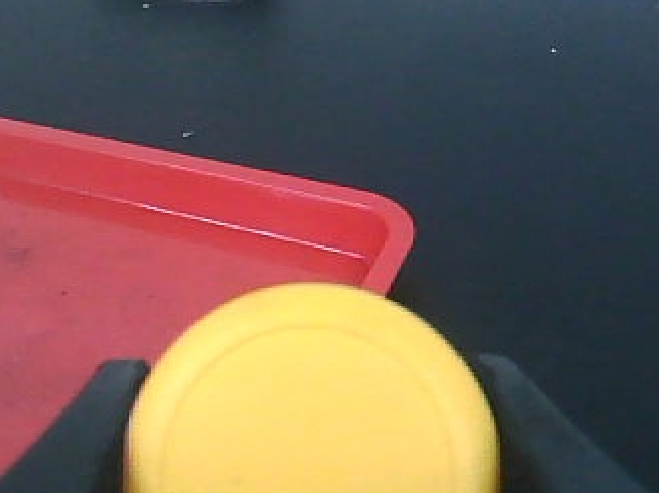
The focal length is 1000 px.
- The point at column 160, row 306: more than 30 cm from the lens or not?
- yes
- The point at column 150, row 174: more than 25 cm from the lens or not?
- yes
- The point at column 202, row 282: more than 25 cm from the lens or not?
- yes
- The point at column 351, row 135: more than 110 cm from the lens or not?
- no
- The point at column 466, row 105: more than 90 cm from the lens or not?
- no
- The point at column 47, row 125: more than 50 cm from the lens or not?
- yes
